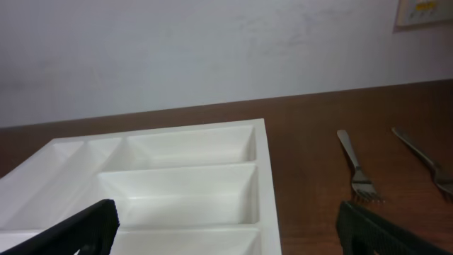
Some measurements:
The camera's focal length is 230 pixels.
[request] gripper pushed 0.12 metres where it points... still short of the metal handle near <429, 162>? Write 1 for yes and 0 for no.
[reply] 1
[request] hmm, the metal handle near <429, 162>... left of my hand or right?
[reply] right
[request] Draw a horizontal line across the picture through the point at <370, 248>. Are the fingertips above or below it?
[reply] above
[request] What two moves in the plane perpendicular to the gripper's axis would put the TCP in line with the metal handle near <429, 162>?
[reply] right: 0.294 metres, then down: 0.112 metres
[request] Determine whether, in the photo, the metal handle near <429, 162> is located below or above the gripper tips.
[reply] above
